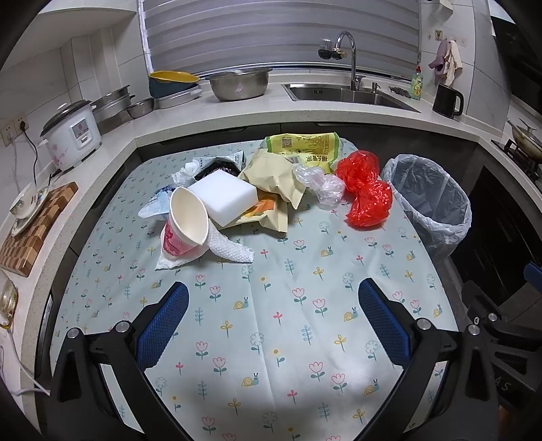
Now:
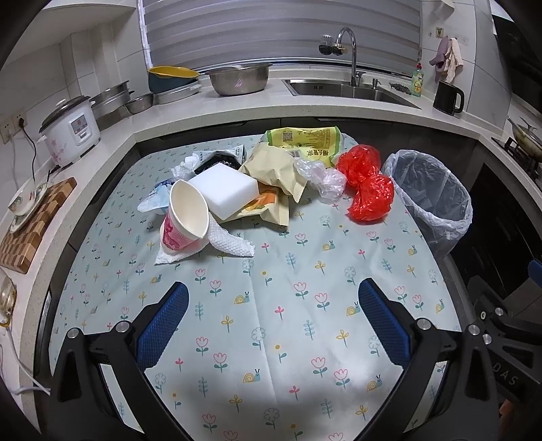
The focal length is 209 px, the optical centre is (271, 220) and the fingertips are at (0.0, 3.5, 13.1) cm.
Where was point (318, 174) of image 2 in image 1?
[317, 181]
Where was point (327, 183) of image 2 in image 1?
[326, 189]
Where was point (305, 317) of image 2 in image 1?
[303, 322]
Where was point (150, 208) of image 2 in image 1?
[151, 214]
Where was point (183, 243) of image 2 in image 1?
[183, 249]
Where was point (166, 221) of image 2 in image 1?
[166, 227]
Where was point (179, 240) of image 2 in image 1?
[179, 246]
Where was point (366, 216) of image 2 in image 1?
[364, 222]
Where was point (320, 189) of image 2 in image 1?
[319, 195]
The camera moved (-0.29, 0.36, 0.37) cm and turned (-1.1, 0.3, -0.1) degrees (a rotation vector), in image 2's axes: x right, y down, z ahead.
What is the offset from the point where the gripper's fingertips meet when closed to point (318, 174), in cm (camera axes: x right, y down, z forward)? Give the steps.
Match in image 1: (317, 181)
Lens distortion: small
With the camera's turn undone = (317, 181) rotated by (1.1, -0.3, 0.1) degrees = (316, 177)
Parallax in y = 177 - 174 = 3 px, too small to triangulate
Depth by eye ≈ 31.6 cm
Right of the camera ≈ 7.3 cm
Down from the camera ≈ -7.1 cm
From the fingertips = (right, down, depth) - fingertips = (7.3, -7.1, 31.6) - (0.0, 3.5, 13.1) = (7.3, -10.6, 18.5) cm
Between the fingers? no
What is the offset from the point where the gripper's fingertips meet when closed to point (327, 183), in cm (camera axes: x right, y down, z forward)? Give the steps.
Match in image 1: (326, 189)
Lens distortion: small
With the camera's turn undone = (326, 189) rotated by (1.1, -0.3, 0.1) degrees = (325, 185)
Parallax in x = 325 - 327 = -2 px, too small to triangulate
Depth by eye ≈ 33.1 cm
Right of the camera ≈ 9.2 cm
Down from the camera ≈ -6.1 cm
From the fingertips = (right, down, depth) - fingertips = (9.2, -6.1, 33.1) - (0.0, 3.5, 13.1) = (9.2, -9.6, 20.0) cm
Between the fingers? no
